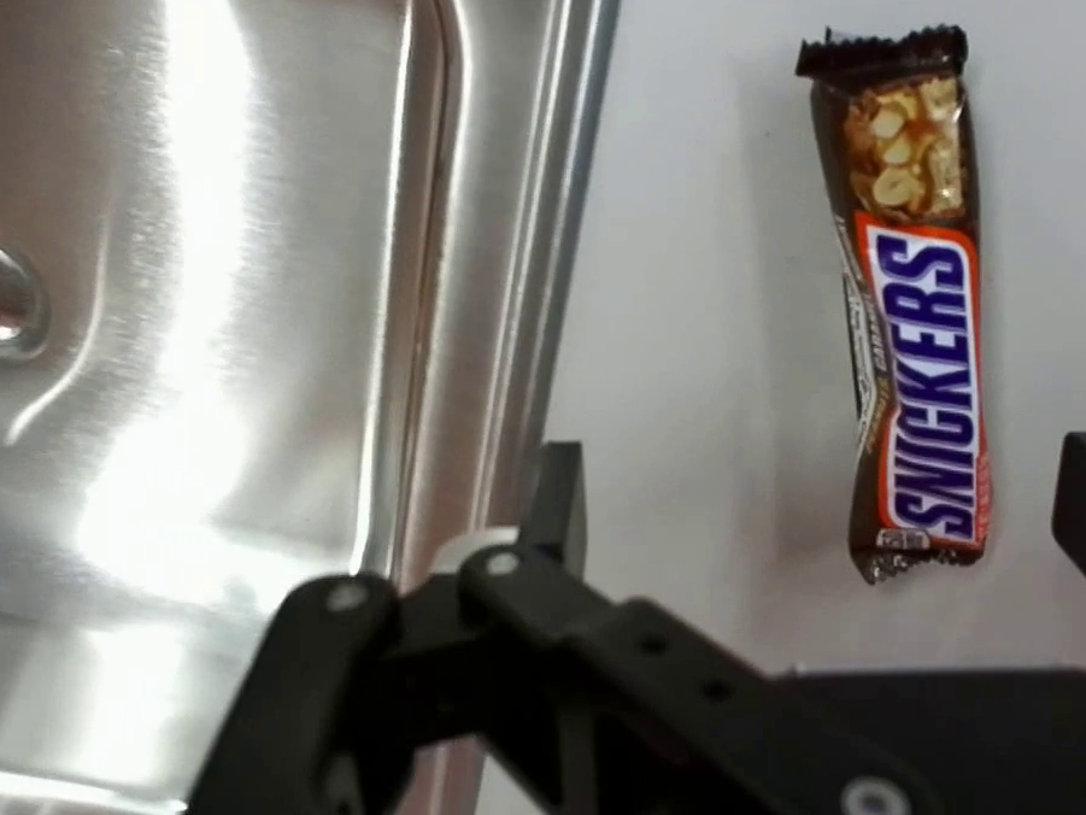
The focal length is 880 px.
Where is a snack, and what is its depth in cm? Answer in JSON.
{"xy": [891, 101], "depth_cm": 18.6}
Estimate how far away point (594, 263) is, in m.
0.217
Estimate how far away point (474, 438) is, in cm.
23.2
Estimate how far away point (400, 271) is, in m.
0.333
